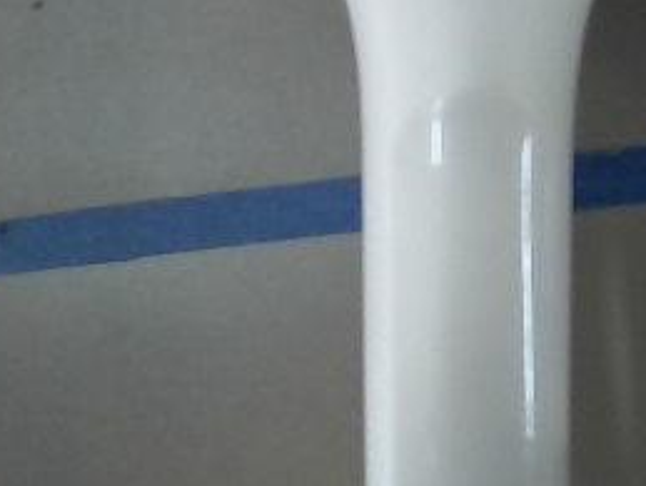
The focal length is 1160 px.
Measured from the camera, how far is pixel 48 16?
18.2 centimetres

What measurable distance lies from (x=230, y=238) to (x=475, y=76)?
7.9cm

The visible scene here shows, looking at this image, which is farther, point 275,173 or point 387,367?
point 275,173

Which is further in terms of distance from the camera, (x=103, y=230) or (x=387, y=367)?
(x=103, y=230)

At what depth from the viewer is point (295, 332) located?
7.91 inches

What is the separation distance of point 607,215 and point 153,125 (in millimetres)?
75

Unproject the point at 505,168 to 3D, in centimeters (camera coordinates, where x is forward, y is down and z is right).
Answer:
(12.6, -0.8, 2.0)

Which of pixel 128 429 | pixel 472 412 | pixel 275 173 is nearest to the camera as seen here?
pixel 472 412

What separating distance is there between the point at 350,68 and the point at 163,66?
0.030m

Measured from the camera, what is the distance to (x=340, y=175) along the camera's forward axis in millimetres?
189

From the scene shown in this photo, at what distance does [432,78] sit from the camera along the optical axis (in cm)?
12.6

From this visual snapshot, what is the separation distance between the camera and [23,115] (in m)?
0.189

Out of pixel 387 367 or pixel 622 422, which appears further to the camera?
pixel 622 422

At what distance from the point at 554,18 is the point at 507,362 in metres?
0.038

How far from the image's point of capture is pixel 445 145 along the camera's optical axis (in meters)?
0.126

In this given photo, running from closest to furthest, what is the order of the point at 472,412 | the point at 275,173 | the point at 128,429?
the point at 472,412
the point at 275,173
the point at 128,429

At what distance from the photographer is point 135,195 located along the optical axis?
19.3 centimetres

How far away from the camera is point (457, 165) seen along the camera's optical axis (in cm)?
12.6

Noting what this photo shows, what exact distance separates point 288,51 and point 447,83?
2.36 inches

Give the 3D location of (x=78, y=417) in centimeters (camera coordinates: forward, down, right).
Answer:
(21.3, 3.2, -4.4)

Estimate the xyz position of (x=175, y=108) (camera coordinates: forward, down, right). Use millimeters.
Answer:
(186, -22, -23)

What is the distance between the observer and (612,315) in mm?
194
